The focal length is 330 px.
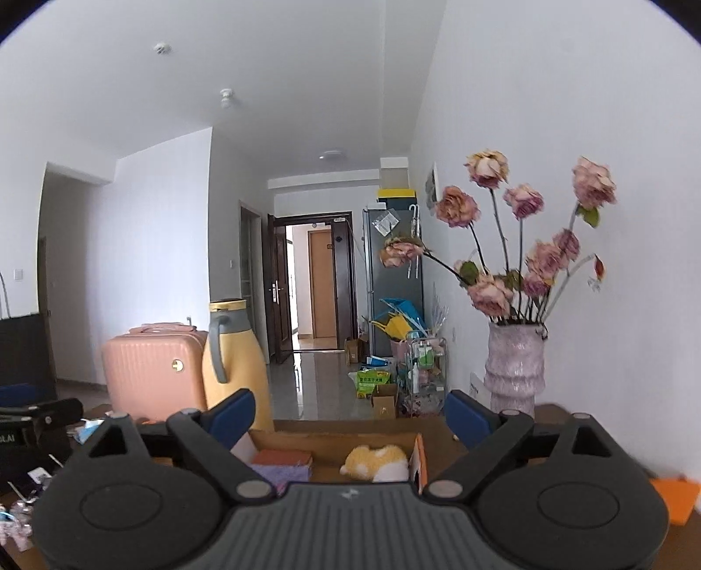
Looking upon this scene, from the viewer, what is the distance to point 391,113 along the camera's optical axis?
2.51 meters

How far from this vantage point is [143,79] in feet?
5.14

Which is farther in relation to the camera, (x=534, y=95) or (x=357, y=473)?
(x=534, y=95)

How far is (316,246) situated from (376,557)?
17.089 ft

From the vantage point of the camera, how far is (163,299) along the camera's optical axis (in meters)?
2.81

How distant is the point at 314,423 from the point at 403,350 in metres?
1.96

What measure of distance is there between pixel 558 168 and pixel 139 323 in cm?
351.5

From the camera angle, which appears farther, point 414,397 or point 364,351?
point 364,351

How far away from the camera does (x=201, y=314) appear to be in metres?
2.81

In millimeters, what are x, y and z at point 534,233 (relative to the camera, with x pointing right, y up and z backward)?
(551, 253, -853)

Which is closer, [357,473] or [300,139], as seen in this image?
[357,473]

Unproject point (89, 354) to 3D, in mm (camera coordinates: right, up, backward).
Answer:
(-3145, -457, -2949)

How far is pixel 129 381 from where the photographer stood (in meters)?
0.65

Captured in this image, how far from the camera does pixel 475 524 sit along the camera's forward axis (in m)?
0.04

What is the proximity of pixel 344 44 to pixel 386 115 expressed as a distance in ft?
3.21

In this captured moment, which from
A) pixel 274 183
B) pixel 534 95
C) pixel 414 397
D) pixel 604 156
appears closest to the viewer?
pixel 604 156

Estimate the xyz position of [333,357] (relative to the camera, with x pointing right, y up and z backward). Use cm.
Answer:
(-26.7, -57.9, -466.4)

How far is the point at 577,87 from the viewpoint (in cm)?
45.8

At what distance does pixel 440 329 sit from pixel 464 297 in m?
0.68

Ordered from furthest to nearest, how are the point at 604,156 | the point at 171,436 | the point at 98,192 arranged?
the point at 98,192
the point at 604,156
the point at 171,436

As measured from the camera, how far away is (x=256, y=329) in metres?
4.20

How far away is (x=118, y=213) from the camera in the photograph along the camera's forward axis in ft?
9.01

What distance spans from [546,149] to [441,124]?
1.33 meters
